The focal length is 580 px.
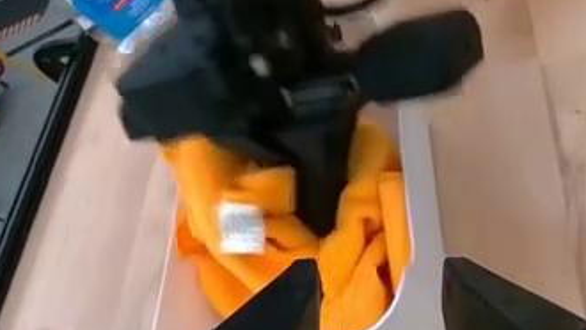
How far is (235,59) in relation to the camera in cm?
22.5

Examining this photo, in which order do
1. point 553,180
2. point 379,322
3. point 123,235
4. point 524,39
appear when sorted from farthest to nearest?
point 123,235
point 524,39
point 553,180
point 379,322

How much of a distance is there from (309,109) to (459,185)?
0.385 ft

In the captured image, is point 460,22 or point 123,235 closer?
point 460,22

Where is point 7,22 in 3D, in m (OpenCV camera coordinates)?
(-2.059, -1.029, 4.320)

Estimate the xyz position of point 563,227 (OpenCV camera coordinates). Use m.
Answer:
(0.139, 0.033, 0.287)

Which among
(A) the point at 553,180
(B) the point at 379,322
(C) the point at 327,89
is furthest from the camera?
(A) the point at 553,180

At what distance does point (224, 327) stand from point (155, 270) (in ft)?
1.274

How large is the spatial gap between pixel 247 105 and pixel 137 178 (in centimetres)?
33.0

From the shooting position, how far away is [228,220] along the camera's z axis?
0.278 metres

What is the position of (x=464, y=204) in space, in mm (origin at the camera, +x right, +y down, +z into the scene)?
(99, 23, 327)

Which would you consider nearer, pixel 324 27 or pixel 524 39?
pixel 324 27

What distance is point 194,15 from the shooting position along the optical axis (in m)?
0.239

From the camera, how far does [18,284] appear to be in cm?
54.6

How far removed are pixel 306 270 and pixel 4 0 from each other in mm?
5212

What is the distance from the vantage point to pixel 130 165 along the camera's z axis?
0.548 metres

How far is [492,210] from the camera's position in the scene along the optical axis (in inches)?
12.42

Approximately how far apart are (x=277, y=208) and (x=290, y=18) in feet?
0.297

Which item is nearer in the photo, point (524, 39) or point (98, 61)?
point (524, 39)

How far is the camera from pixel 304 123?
0.900ft

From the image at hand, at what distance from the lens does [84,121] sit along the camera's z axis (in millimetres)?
651

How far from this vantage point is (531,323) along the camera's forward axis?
0.073 metres

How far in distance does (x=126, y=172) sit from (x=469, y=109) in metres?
0.327
